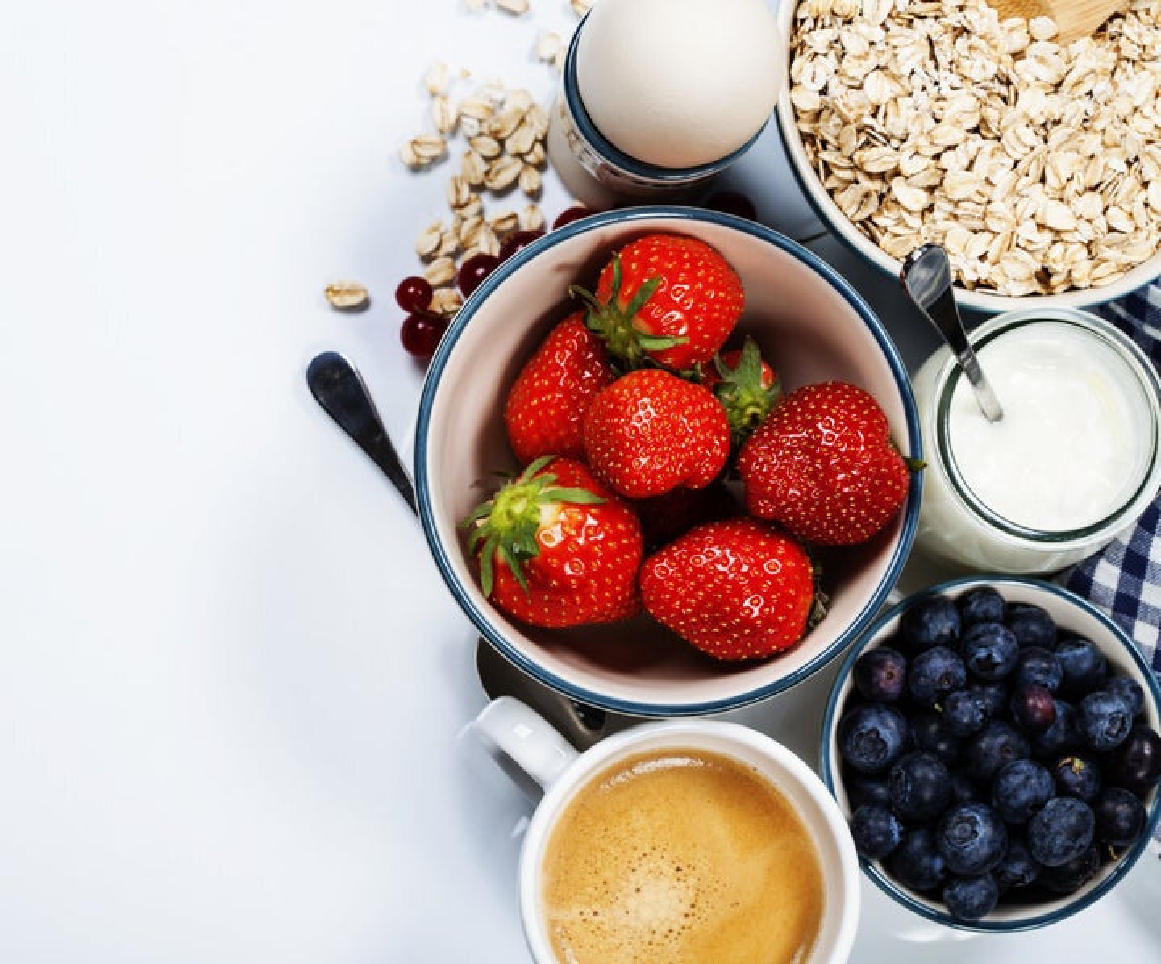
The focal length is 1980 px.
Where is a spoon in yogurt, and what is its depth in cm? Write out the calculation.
Pixel: (947, 318)
Edge pixels: (915, 250), (997, 421)
Apparent size = sqrt((997 - 915)**2 + (421 - 250)**2) = 190 px
True size ~ 4.3 cm
Depth = focal length * true size / apparent size = 1980 * 4.3 / 190 = 44.8 cm
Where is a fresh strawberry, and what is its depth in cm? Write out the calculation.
Pixel: (558, 547)
Edge pixels: (491, 498), (639, 606)
Apparent size = sqrt((639 - 491)**2 + (606 - 498)**2) = 183 px
True size ~ 4.0 cm
Depth = focal length * true size / apparent size = 1980 * 4.0 / 183 = 43.3 cm
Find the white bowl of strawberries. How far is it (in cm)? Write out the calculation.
Pixel: (668, 463)
Edge pixels: (518, 255), (818, 666)
Apparent size = sqrt((818 - 518)**2 + (666 - 255)**2) = 509 px
True size ~ 11.2 cm
Depth = focal length * true size / apparent size = 1980 * 11.2 / 509 = 43.6 cm
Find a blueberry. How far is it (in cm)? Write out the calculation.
Pixel: (971, 839)
Edge pixels: (969, 803), (973, 876)
Apparent size = sqrt((973 - 969)**2 + (876 - 803)**2) = 73 px
True size ~ 1.7 cm
Depth = focal length * true size / apparent size = 1980 * 1.7 / 73 = 46.1 cm
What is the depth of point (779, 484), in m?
0.431
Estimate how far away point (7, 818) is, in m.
0.507
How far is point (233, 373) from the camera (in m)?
0.504
